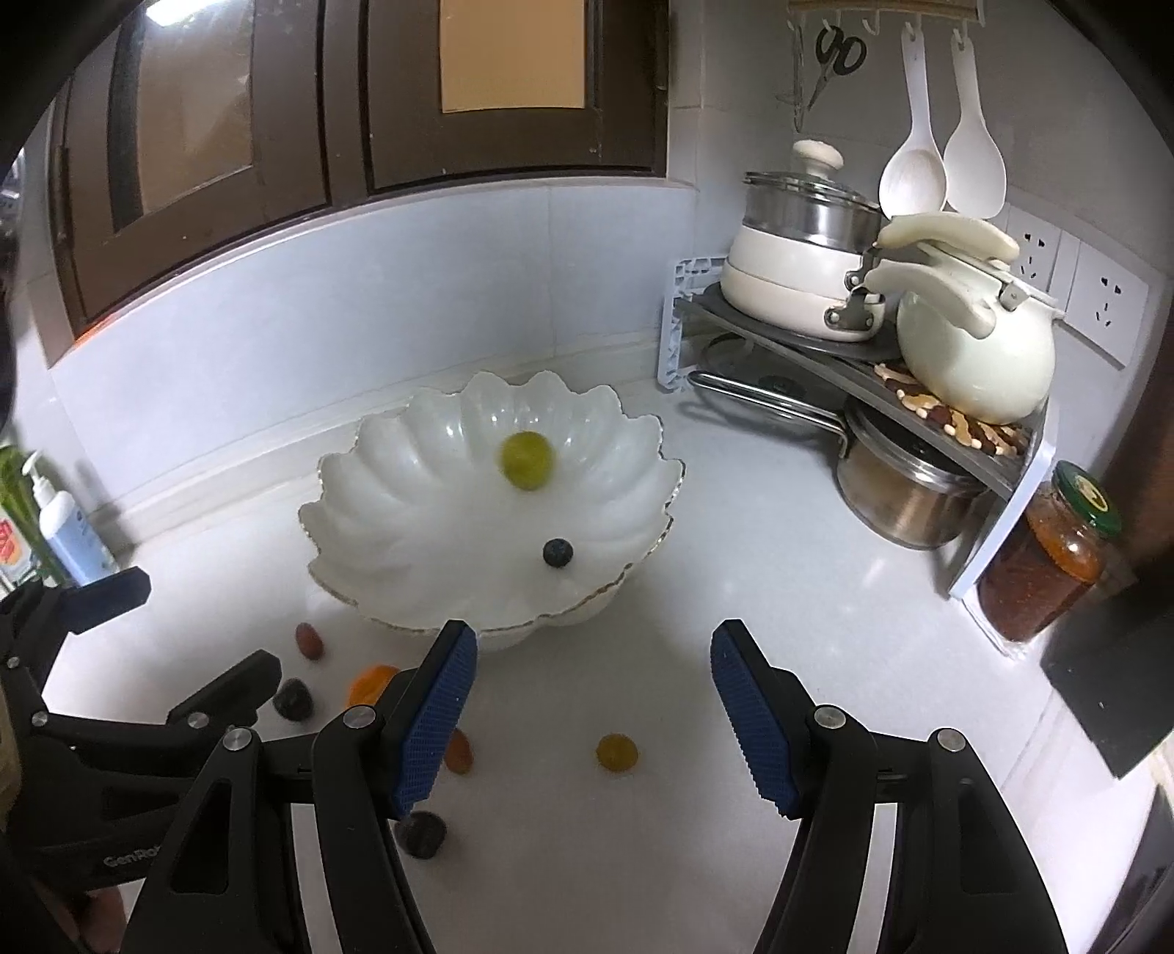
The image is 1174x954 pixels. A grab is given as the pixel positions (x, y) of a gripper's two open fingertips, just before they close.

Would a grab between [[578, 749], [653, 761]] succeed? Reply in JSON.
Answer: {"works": true}

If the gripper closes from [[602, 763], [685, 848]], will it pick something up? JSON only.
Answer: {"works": false, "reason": "finger_hits_object"}

